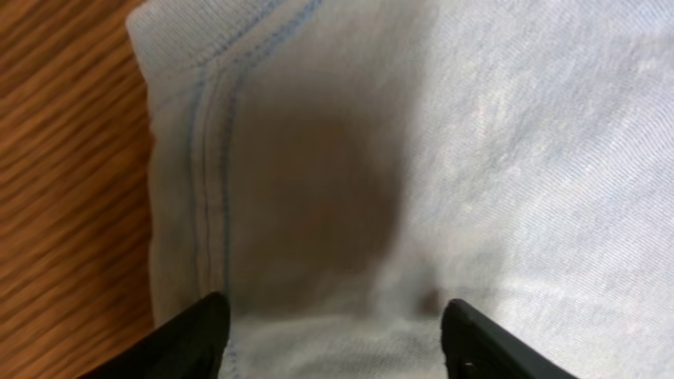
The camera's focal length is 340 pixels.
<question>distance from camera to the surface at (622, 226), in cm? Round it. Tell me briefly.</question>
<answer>Looks like 10cm.</answer>
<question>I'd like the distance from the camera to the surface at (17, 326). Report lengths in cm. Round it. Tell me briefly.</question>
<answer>Close to 10cm.</answer>
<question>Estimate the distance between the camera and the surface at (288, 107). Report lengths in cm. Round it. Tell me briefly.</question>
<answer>Depth: 9cm.</answer>
